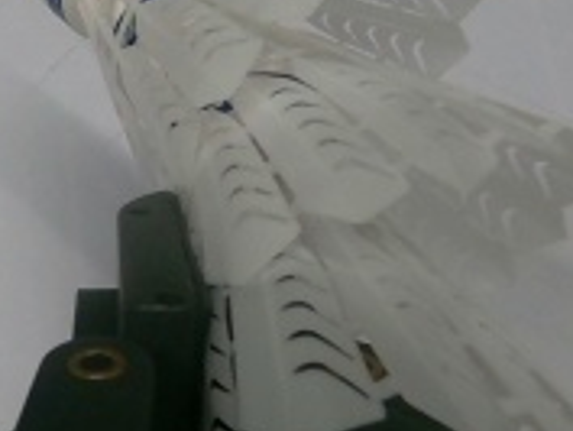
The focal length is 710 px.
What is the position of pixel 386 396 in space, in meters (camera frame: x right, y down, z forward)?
(0.010, 0.018, 0.073)

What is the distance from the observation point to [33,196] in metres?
0.173

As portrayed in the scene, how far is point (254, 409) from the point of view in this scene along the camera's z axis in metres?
0.072

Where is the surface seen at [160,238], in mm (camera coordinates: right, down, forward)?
(-16, 3, 90)

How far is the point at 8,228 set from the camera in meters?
0.169

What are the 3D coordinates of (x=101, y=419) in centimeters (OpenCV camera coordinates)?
(-1.7, 1.9, 6.2)

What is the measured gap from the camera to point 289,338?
2.97 inches

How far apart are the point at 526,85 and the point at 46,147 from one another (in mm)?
122

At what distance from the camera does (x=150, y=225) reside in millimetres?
93

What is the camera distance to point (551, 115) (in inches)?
7.41

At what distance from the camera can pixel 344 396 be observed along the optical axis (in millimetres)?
71

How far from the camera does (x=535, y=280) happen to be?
16.8 cm

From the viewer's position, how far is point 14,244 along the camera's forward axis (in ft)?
0.546

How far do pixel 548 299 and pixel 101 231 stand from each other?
101mm

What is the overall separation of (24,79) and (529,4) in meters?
0.137
